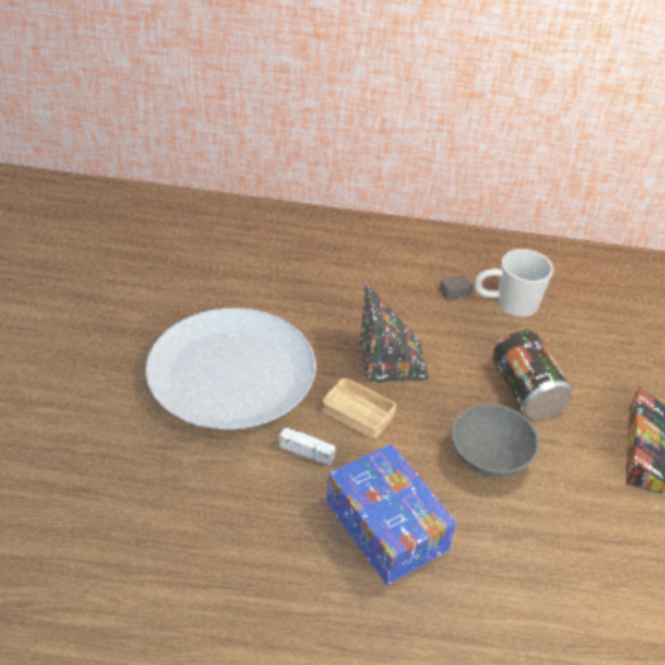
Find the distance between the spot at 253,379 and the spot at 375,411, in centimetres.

17

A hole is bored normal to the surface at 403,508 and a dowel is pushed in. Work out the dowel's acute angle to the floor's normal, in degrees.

0

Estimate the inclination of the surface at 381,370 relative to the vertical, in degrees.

0

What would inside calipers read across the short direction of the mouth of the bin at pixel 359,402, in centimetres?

5

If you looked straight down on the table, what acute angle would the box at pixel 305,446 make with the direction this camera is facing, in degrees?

69

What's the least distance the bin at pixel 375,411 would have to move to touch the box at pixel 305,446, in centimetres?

5

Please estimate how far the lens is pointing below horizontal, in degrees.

44

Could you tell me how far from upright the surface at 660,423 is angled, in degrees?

60

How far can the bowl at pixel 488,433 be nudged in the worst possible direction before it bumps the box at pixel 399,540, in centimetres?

8

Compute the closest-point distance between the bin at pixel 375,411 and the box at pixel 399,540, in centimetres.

6

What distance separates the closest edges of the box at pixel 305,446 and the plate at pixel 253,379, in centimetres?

2

